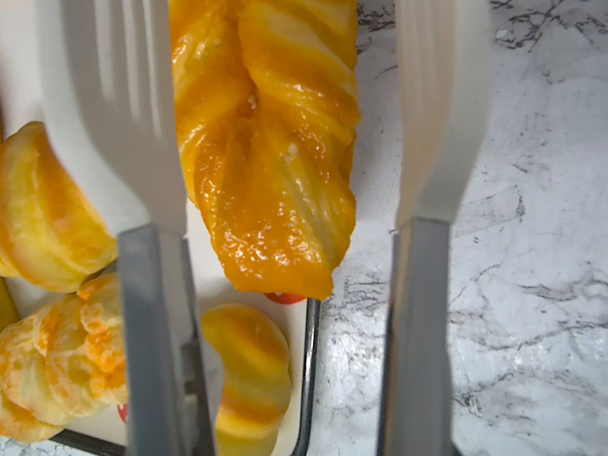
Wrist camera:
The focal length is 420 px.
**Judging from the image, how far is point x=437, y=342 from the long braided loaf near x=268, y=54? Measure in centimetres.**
10.9

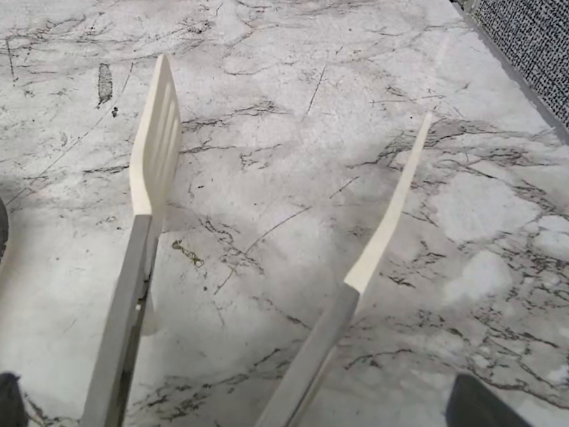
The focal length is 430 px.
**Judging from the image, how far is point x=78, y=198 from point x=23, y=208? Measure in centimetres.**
2.8

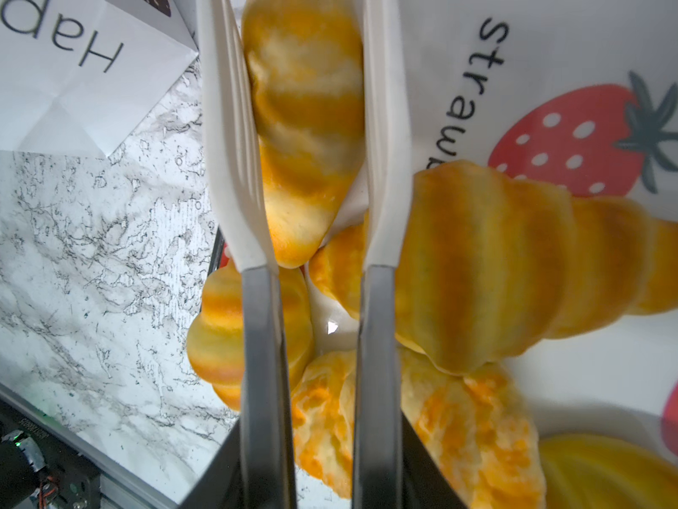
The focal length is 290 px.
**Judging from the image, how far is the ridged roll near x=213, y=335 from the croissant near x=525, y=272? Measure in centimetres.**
13.3

